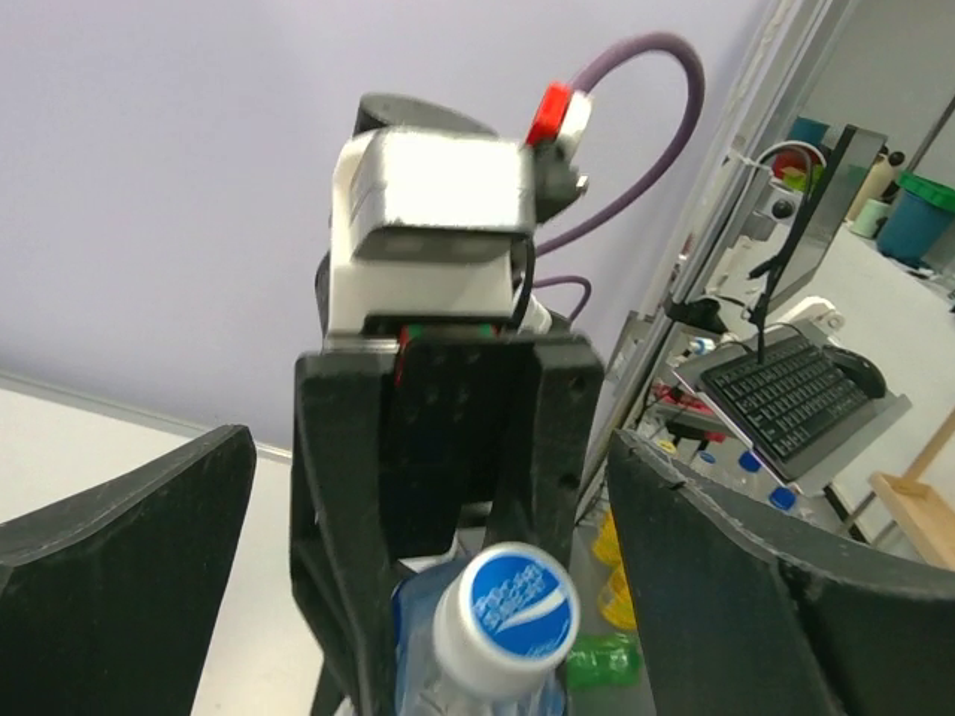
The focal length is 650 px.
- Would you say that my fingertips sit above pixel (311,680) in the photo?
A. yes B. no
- A
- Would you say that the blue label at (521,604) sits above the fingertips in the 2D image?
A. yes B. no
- B
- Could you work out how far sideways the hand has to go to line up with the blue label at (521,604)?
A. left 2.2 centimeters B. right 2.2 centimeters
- B
